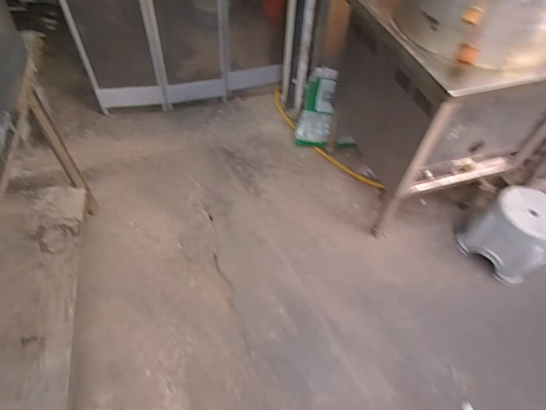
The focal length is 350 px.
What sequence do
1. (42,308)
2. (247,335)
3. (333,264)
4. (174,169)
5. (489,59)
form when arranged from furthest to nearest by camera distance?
(174,169), (333,264), (247,335), (42,308), (489,59)

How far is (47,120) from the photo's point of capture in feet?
3.787

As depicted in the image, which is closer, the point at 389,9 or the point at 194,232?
the point at 389,9

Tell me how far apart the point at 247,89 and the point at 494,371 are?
1735 mm

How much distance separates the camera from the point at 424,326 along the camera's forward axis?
129.8cm

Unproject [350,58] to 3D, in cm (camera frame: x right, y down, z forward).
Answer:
(30.2, -56.9, 134.8)

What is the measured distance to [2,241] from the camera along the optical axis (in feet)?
4.056

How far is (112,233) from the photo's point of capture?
4.807 feet

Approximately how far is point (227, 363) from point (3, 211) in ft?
3.290

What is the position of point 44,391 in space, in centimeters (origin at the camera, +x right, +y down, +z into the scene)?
(-64.9, 52.8, 98.4)

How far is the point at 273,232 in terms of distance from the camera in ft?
5.043

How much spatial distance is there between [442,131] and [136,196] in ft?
4.305

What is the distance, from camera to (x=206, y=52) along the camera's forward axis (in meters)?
2.162

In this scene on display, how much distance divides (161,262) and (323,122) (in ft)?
3.370

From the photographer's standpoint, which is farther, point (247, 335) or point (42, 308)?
point (247, 335)

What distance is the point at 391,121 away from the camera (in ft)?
3.965

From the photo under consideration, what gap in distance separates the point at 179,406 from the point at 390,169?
1096 millimetres

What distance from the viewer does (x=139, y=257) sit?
1439 millimetres

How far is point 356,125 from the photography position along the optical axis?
1454 millimetres

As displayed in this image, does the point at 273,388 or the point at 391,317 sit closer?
the point at 273,388

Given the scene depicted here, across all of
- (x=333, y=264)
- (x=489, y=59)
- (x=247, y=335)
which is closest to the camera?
(x=489, y=59)

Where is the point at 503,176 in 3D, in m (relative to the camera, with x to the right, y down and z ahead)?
(0.964, -0.119, 1.451)

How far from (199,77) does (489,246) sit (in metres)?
1.886
